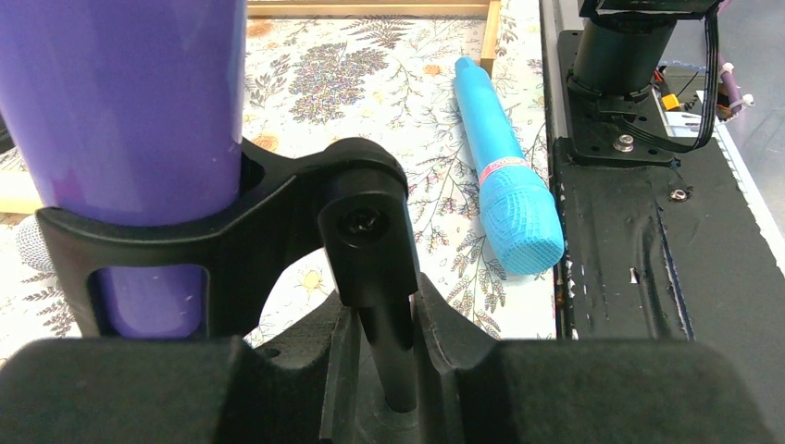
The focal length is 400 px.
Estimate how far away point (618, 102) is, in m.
0.32
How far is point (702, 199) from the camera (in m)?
0.27
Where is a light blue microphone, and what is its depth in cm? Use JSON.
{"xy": [518, 216], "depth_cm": 22.4}
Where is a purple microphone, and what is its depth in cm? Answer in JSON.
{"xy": [121, 68], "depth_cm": 5.2}
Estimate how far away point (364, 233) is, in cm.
8.8
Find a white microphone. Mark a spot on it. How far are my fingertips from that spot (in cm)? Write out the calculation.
Where the fingertips would meet: at (388, 276), depth ≈ 14.9 cm
White microphone: at (31, 245), depth ≈ 24.9 cm
Ahead = object depth − fingertip depth = 24.9 − 14.9 = 10.0 cm
Right of the fingertips ≈ -22.7 cm
Down from the fingertips ≈ -0.6 cm
Distance = √(ahead² + right² + down²) = √(10.0² + (-22.7)² + (-0.6)²) = 24.8 cm
